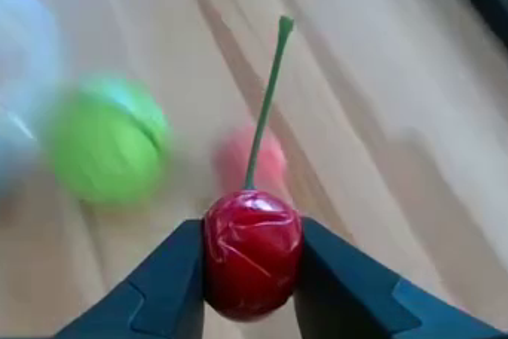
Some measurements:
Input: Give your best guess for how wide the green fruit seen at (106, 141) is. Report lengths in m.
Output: 0.047
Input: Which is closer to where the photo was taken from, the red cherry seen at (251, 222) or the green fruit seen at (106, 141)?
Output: red cherry
